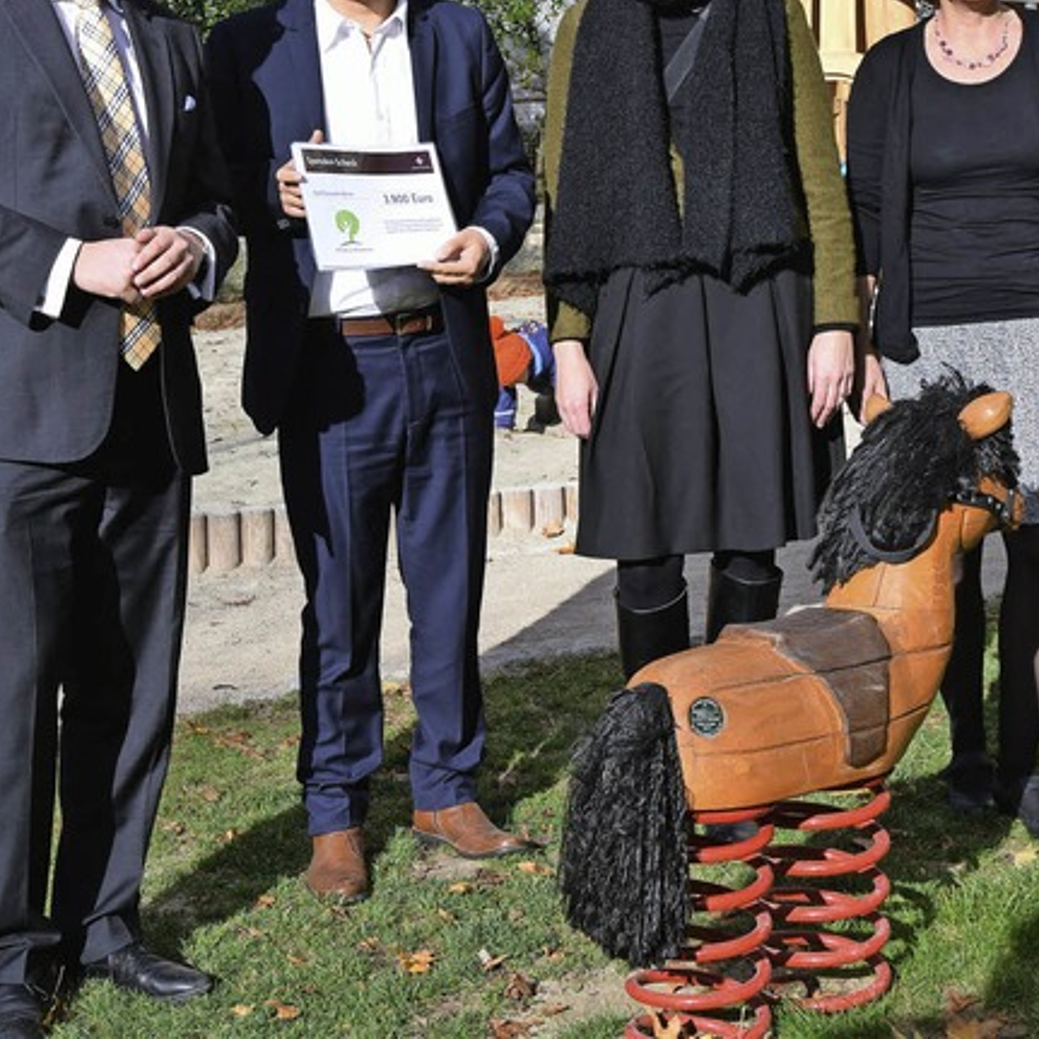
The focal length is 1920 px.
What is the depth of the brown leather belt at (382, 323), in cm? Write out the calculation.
Edges: (327, 324), (441, 312)
Actual size ~ 26.8 cm
Size in pixels = sqrt((441 - 327)**2 + (324 - 312)**2) = 115 px
Distance = focal length * actual size / size in pixels = 1920 * 26.8 / 115 = 447.4 cm
